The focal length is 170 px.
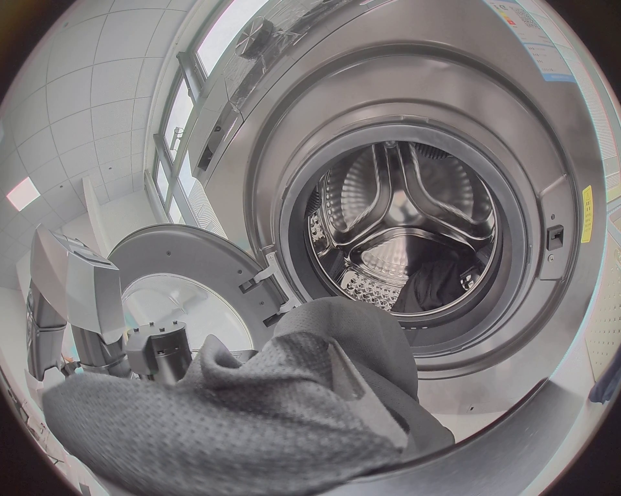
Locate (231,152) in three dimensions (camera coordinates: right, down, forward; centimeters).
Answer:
(-12.3, -14.6, 22.5)

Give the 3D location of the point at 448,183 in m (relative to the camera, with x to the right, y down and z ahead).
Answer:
(0.329, -0.153, 0.317)

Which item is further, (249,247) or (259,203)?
(249,247)

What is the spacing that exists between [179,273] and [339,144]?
0.996ft

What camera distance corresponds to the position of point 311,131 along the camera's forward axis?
0.529 ft

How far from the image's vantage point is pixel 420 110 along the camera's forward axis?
3.91 inches

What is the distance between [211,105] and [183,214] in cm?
252.8

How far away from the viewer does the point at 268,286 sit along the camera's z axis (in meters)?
0.29

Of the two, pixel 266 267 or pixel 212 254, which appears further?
pixel 266 267

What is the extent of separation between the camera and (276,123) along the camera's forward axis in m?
0.17

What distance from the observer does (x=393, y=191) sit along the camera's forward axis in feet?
1.25

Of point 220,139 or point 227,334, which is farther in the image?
point 227,334

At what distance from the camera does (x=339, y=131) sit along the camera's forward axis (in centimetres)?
14.3

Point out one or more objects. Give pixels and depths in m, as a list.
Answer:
- drum (433,284): 0.306 m

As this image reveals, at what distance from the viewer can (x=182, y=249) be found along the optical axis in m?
0.24

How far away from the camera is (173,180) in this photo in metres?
1.98

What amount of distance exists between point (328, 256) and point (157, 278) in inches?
17.34

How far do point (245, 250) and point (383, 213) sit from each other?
349 mm
